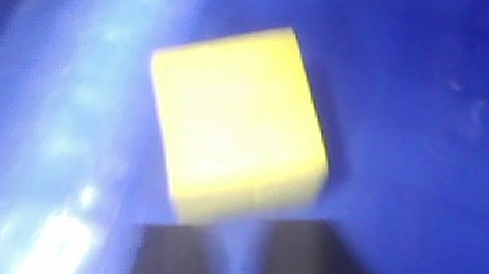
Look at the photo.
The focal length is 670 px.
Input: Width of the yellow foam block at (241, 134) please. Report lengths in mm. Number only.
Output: 61
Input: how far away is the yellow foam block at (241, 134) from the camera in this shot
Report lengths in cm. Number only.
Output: 26.2
